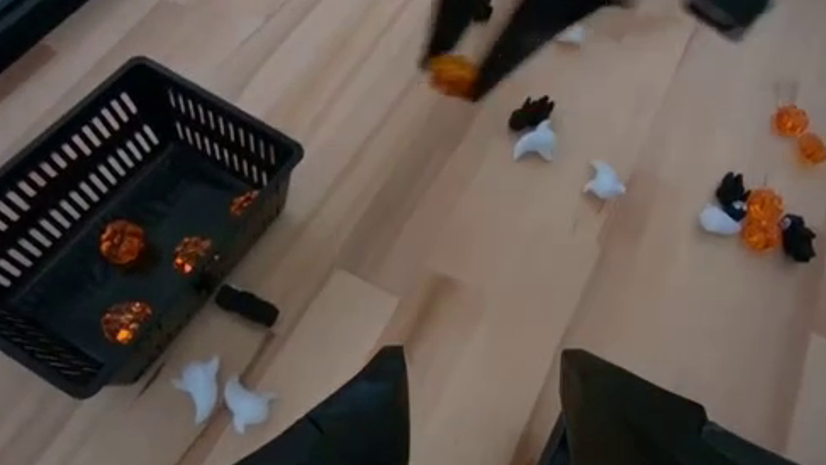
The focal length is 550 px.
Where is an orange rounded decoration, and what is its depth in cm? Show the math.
Position in the image: (122, 235)
Edges: (122, 219), (122, 263)
Size in the image = 263 - 219 = 44 px
True size ≈ 2.4 cm
Depth = focal length × true size / size in the image = 550 × 2.4 / 44 = 30.0 cm
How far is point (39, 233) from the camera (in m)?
0.289
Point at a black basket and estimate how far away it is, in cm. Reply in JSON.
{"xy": [156, 151], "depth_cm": 33.0}
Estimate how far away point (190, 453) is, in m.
0.271
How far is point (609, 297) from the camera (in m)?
0.333
